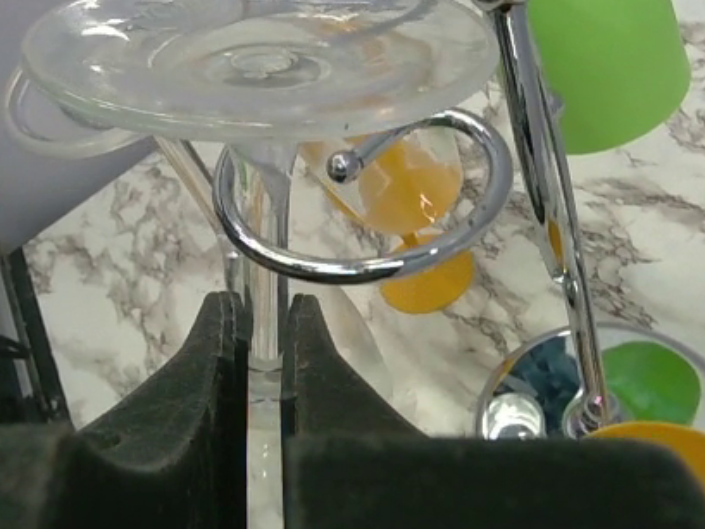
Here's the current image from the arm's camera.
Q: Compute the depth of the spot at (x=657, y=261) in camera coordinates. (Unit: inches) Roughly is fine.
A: 18 in
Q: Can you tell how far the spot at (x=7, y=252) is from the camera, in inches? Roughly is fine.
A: 32 in
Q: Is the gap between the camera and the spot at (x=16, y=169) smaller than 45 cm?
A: No
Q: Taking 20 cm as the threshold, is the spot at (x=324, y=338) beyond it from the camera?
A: No
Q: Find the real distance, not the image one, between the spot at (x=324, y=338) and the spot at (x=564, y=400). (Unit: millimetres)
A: 330 mm
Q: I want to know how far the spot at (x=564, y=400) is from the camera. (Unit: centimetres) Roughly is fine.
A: 41 cm
